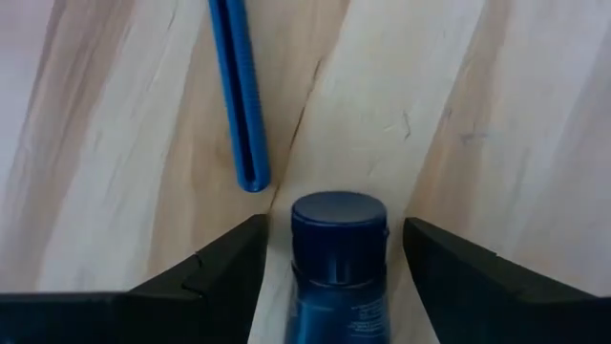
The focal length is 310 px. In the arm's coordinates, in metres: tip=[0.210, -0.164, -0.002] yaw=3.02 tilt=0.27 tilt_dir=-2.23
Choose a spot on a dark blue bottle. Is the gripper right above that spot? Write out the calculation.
Dark blue bottle: pixel (340, 258)
Where the gripper would land: (336, 229)
Error right in the picture ~ -0.004 m
Error up in the picture ~ -0.001 m
Picture right, in the arm's axes = (cos(yaw), sin(yaw)) = (cos(3.02), sin(3.02)) = (-0.993, 0.121)
Picture up, in the arm's axes = (-sin(yaw), cos(yaw)) = (-0.121, -0.993)
Move = error right * picture right + error up * picture up = -0.004 * (-0.993, 0.121) + (-0.001) * (-0.121, -0.993) = (0.004, 0.001) m
New position = tip + move = (0.210, -0.164) + (0.004, 0.001) = (0.214, -0.163) m
Length of the move = sqrt(0.004**2 + 0.001**2) = 0.004 m
Lined up (within 0.02 m)? 0.004 < 0.02, so yes
